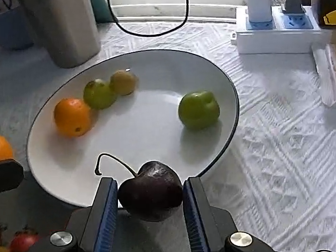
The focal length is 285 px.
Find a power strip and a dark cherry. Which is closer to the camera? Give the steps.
Power strip: pixel (278, 33), depth ~ 26.5 cm
Dark cherry: pixel (151, 190), depth ~ 11.5 cm
Comparison: 11.5 < 26.5
Closer to the camera: dark cherry
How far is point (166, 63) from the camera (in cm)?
27.3
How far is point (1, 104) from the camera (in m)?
0.333
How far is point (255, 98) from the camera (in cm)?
23.9
